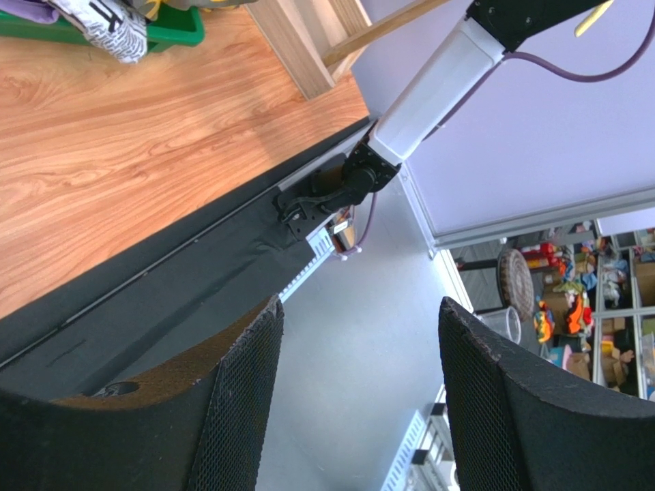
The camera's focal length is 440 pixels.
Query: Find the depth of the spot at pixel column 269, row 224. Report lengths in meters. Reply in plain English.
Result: Along the camera's viewing axis, the spot at pixel column 269, row 224 is 0.592 meters out.
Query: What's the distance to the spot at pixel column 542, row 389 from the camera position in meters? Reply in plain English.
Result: The depth of the spot at pixel column 542, row 389 is 0.073 meters.
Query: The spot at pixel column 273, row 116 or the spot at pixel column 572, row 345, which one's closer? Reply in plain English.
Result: Between the spot at pixel column 572, row 345 and the spot at pixel column 273, row 116, the one more in the foreground is the spot at pixel column 273, row 116.
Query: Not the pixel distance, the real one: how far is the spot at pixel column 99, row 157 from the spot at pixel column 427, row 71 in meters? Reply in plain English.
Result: A straight line from the spot at pixel column 99, row 157 to the spot at pixel column 427, row 71 would be 0.344 meters long.
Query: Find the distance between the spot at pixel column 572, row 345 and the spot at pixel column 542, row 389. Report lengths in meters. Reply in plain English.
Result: Straight-line distance, the spot at pixel column 572, row 345 to the spot at pixel column 542, row 389: 4.632 meters.
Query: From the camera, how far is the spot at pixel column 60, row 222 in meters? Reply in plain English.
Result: From where the picture was taken, the spot at pixel column 60, row 222 is about 0.404 meters away.
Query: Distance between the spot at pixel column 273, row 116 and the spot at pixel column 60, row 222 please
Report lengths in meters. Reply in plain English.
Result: From the spot at pixel column 273, row 116 to the spot at pixel column 60, row 222 it is 0.329 meters.
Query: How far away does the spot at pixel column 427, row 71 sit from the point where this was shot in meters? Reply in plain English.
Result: Looking through the camera, the spot at pixel column 427, row 71 is about 0.473 meters away.
